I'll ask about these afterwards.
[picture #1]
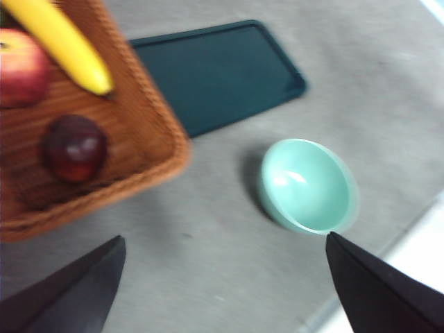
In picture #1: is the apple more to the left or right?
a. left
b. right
a
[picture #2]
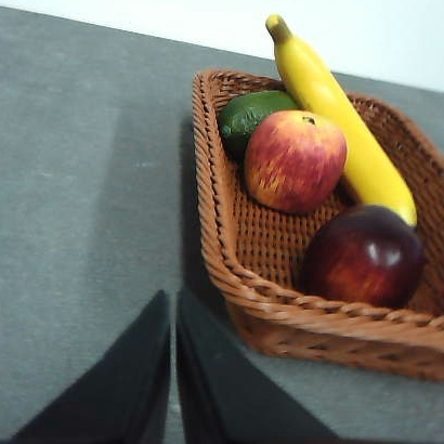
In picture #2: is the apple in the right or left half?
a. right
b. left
a
